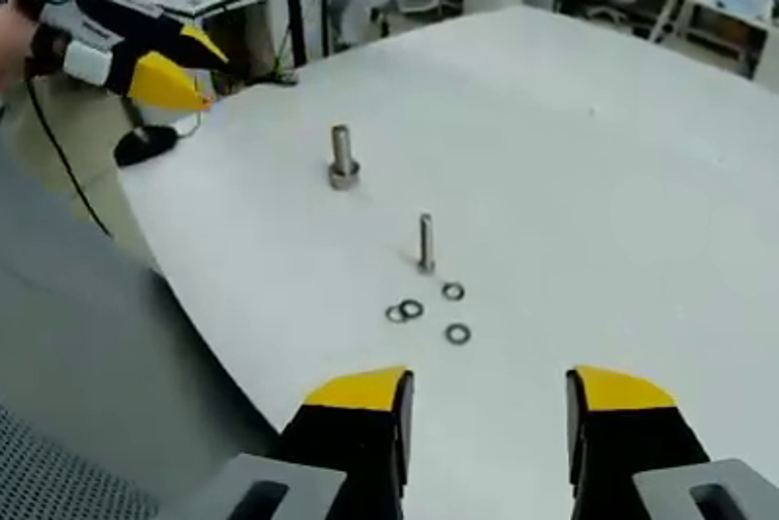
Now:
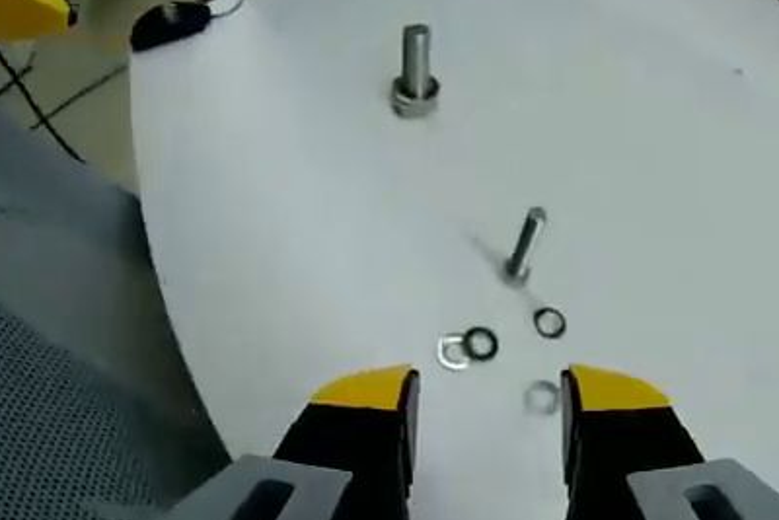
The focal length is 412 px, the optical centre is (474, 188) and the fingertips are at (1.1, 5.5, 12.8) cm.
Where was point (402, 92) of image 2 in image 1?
[336, 173]
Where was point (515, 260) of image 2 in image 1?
[423, 258]
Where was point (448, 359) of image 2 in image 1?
[391, 320]
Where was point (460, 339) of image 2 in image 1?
[397, 308]
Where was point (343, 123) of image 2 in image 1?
[297, 199]
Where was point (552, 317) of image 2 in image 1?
[455, 288]
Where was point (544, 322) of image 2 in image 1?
[450, 291]
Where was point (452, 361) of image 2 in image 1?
[394, 320]
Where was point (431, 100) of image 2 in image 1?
[354, 175]
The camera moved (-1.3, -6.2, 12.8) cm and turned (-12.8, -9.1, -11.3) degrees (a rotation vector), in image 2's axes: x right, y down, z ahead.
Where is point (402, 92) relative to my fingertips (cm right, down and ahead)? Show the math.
Match in image 1: (336, 173)
Lens distortion: small
With the camera's turn undone = (336, 173) rotated by (12.8, 9.1, 11.3) degrees = (416, 61)
Disparity in y = 61 - 92 = -31 px
Pixels from centre = 61 - 188 = -127 px
Depth = (focal length * move down - pixels from centre * move ahead) / disparity = (412 * (-6.2) - (-127) * 12.8) / (-31) = (-2554.4 - (-1625.6)) / (-31) = -928.8 / (-31) = 30.0 cm
Right of the camera ≈ -5.5 cm
Down from the camera ≈ -7.2 cm
Offset = (right, down, depth) - fingertips = (-5.5, -7.2, 30.0) - (1.1, 5.5, 12.8) = (-6.6, -12.7, 17.2) cm
Would the fingertips close on that exact spot? no
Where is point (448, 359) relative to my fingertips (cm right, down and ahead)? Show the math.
Match in image 1: (391, 320)
Lens distortion: small
With the camera's turn undone = (391, 320) rotated by (12.8, 9.1, 11.3) degrees = (445, 211)
Disparity in y = 211 - 359 = -148 px
Pixels from centre = 211 - 188 = 23 px
Depth = (focal length * move down - pixels from centre * move ahead) / disparity = (412 * (-6.2) - 23 * 12.8) / (-148) = (-2554.4 - 294.4) / (-148) = -2848.8 / (-148) = 19.2 cm
Right of the camera ≈ -1.3 cm
Down from the camera ≈ 8.5 cm
Offset = (right, down, depth) - fingertips = (-1.3, 8.5, 19.2) - (1.1, 5.5, 12.8) = (-2.4, 3.0, 6.4) cm
Would the fingertips close on that exact spot? no
